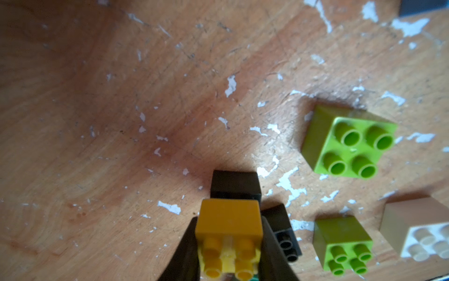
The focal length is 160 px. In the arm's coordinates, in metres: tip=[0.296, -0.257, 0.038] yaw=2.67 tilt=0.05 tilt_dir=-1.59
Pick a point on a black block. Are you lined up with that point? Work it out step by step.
Black block: at (234, 185)
Going straight down, the gripper lands at: (227, 225)
Gap right in the image ≈ 0.005 m
Gap up in the image ≈ 0.018 m
Image right, in the arm's axes = (cos(yaw), sin(yaw)) = (cos(2.67), sin(2.67)) = (-0.891, 0.454)
Image up, in the arm's axes = (-sin(yaw), cos(yaw)) = (-0.454, -0.891)
Move = gap right × image right + gap up × image up = 0.005 × (-0.891, 0.454) + 0.018 × (-0.454, -0.891) = (-0.013, -0.014) m
New position = tip + move = (0.296, -0.257) + (-0.013, -0.014) = (0.283, -0.271) m
Distance to move = √((-0.013)² + (-0.014)²) = 0.019 m
Lined up (within 0.02 m)? 0.019 < 0.02, so yes
